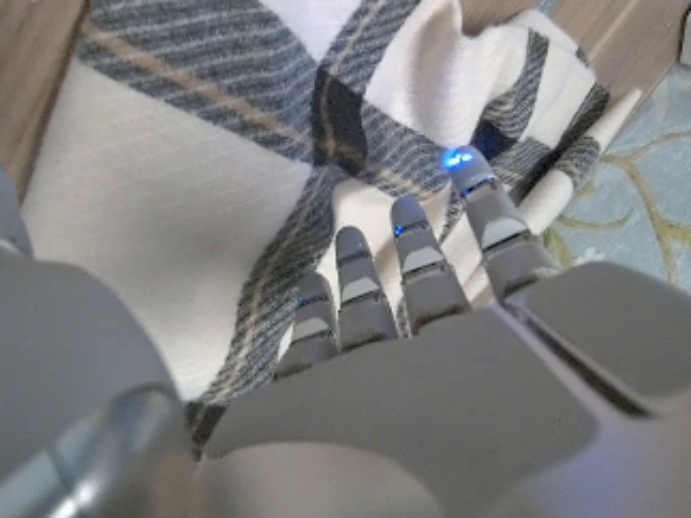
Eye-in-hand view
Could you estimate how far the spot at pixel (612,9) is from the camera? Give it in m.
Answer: 0.349 m.
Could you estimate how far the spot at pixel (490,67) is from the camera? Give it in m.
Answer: 0.241 m.
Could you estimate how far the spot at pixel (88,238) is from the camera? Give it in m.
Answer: 0.146 m.
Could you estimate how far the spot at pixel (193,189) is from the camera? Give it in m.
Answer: 0.155 m.
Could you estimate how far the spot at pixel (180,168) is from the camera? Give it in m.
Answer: 0.149 m.
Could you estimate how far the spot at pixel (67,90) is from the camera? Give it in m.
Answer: 0.126 m.
